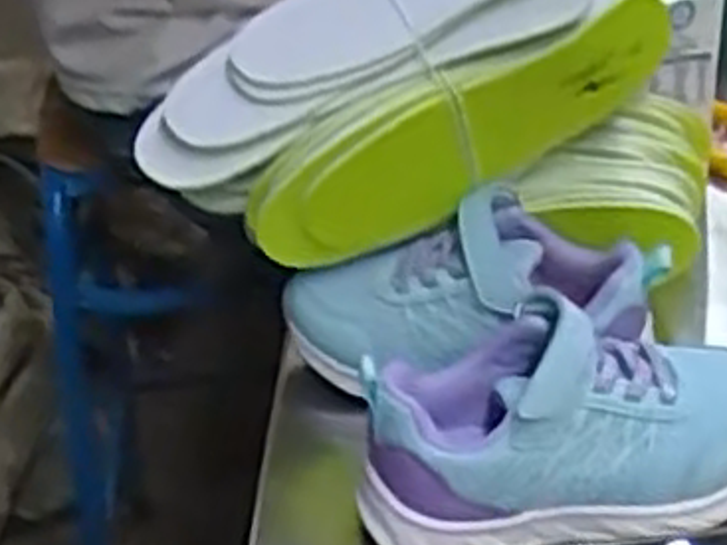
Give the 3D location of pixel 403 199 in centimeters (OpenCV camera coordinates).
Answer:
(1.6, -2.9, 52.8)

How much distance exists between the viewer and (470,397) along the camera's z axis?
0.498m

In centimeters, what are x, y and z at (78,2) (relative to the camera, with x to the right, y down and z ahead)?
(-19.2, -18.1, 90.2)

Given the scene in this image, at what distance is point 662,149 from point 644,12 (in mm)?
95

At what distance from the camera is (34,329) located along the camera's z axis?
1565 millimetres

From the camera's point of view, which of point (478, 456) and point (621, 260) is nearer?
point (478, 456)

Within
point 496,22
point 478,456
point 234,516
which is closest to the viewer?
point 478,456

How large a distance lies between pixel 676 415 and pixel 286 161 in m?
0.180

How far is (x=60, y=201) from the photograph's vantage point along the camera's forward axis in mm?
1026

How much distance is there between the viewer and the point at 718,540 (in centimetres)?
46.6

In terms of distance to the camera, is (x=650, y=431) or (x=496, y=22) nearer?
(x=650, y=431)

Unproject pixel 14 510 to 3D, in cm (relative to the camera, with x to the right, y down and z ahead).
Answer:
(-39.3, 26.9, 149.4)

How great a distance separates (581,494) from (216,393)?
1046mm

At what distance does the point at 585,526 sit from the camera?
0.468 m

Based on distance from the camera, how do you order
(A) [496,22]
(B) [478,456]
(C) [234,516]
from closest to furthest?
1. (B) [478,456]
2. (A) [496,22]
3. (C) [234,516]

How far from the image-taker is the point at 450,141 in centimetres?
51.8

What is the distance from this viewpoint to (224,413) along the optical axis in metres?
1.477

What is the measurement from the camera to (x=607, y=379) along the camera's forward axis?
47.2 cm

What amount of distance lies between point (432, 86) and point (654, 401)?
0.149 metres

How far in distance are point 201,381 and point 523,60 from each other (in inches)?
39.80

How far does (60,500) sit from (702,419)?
112.3 cm

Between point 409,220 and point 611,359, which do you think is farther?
point 409,220

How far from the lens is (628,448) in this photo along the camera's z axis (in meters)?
0.462
